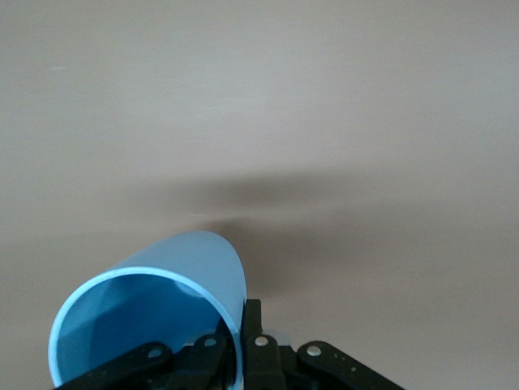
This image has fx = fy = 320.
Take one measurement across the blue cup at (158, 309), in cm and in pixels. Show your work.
Actual size ≈ 7.5 cm
Endpoints: (61, 307), (242, 311)
Size in pixels = √((242 - 61)² + (311 - 307)²) = 181 px
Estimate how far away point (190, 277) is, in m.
0.128
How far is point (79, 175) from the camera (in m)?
0.282
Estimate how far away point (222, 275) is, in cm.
15.8
